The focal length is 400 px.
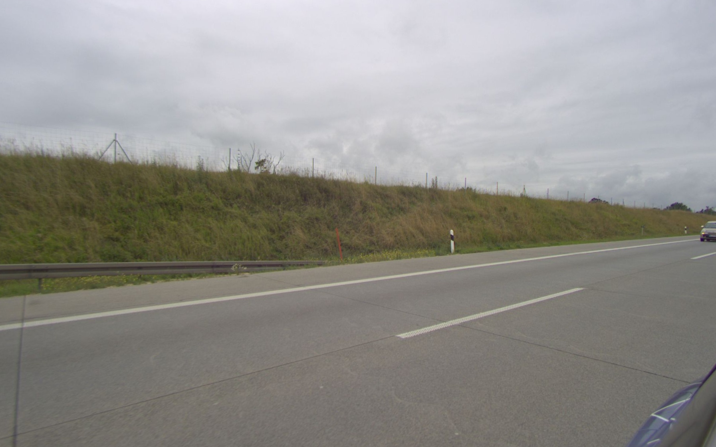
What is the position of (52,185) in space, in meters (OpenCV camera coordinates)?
(-10.71, -1.29, 13.55)

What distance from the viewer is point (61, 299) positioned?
24.0 feet

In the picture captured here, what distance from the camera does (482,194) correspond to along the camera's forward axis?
3308cm

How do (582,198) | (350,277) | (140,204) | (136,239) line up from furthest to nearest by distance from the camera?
1. (582,198)
2. (140,204)
3. (136,239)
4. (350,277)

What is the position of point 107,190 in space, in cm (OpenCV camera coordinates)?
(-945, -118, 1464)

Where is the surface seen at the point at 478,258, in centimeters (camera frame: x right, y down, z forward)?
(456, 129, 1523)

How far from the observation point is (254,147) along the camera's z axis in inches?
1330

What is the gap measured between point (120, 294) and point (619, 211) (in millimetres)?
59040

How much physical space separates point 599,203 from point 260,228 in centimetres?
4813

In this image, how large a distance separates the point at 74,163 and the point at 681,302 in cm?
1871

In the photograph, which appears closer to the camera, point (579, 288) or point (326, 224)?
point (579, 288)

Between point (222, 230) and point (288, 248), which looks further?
point (288, 248)

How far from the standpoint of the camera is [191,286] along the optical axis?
8.72 meters

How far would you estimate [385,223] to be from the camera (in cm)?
2154

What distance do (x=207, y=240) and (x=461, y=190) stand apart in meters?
22.6

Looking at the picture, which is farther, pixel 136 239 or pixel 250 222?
pixel 250 222

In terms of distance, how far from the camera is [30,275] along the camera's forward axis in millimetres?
8335

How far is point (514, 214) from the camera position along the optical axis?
105ft

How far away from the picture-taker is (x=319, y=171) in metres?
23.5

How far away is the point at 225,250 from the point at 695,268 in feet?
51.8

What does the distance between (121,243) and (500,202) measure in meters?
28.8

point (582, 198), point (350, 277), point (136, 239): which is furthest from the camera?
point (582, 198)

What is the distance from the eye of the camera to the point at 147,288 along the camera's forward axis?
8649 millimetres
